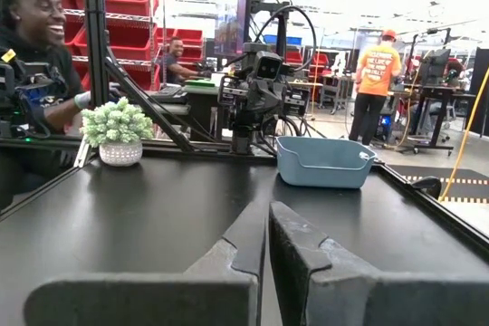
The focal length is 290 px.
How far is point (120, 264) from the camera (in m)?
0.359
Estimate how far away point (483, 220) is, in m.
2.630
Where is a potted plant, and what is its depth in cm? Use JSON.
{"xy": [116, 127], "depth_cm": 63.3}
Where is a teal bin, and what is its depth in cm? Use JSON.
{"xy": [333, 168], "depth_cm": 62.6}
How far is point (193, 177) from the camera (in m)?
0.658
